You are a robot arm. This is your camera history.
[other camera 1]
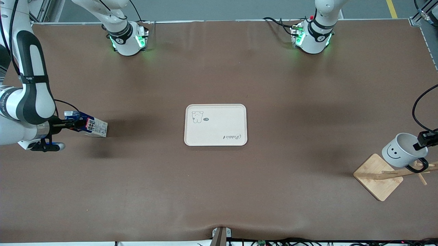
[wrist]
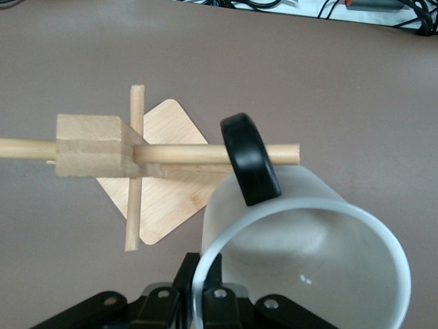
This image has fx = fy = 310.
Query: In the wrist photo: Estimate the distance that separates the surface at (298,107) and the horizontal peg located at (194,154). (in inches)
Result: about 15 in
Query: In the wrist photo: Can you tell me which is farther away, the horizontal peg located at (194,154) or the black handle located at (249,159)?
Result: the horizontal peg
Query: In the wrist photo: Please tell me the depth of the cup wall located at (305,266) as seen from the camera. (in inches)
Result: about 8 in
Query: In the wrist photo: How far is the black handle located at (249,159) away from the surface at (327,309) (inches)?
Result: about 4 in
